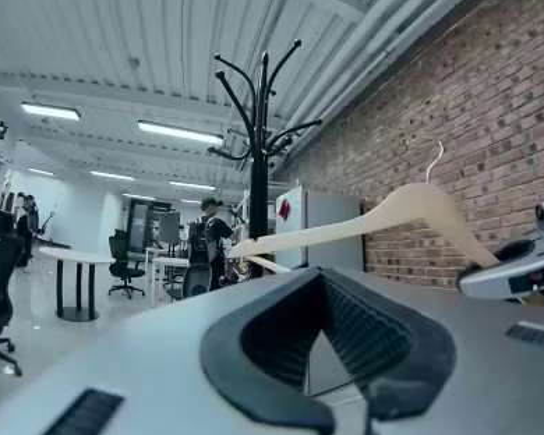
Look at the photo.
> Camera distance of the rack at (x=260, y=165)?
Looks like 0.57 meters.
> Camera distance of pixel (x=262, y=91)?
Looks like 0.58 meters.
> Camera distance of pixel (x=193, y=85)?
Looks like 2.30 meters.
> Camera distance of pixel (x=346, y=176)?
Looks like 1.91 meters.
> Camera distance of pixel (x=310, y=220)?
Looks like 1.46 meters.
